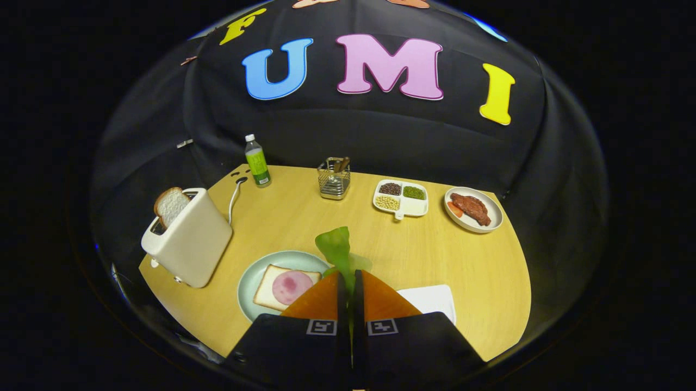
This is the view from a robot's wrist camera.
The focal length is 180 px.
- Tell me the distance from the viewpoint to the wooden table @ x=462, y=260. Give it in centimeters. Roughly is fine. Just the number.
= 32
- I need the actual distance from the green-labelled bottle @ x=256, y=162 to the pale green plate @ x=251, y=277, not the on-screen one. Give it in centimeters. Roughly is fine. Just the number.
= 41
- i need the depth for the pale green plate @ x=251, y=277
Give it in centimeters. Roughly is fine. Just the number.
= 27
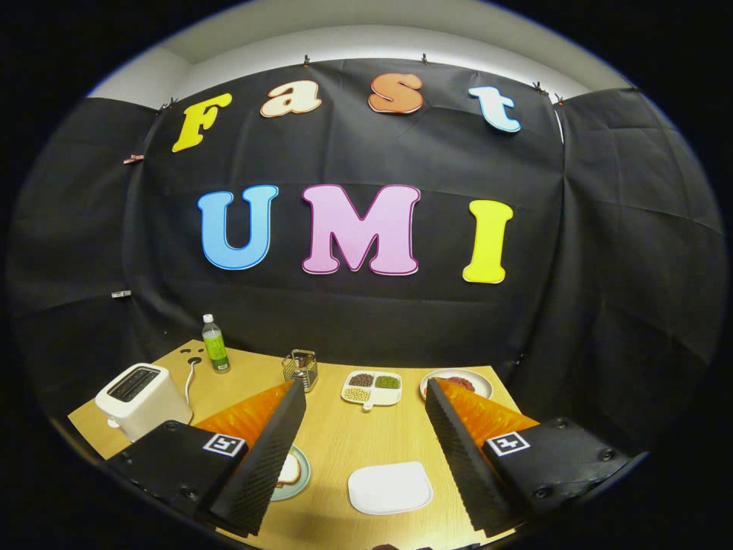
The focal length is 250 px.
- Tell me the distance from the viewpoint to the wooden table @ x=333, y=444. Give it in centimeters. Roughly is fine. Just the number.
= 39
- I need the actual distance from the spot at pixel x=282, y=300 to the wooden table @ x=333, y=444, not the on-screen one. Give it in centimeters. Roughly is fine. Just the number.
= 54
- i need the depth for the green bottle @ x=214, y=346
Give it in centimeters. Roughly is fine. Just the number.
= 61
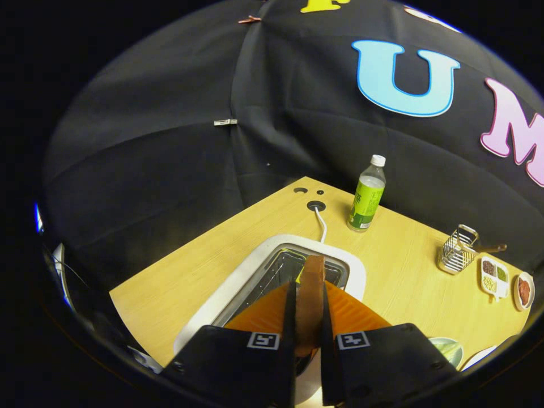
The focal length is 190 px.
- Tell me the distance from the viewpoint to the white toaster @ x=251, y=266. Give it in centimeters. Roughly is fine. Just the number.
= 15
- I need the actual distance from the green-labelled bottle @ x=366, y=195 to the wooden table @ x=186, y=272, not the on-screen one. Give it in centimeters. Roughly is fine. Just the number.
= 42
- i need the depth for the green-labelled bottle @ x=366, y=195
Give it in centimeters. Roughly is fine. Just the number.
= 36
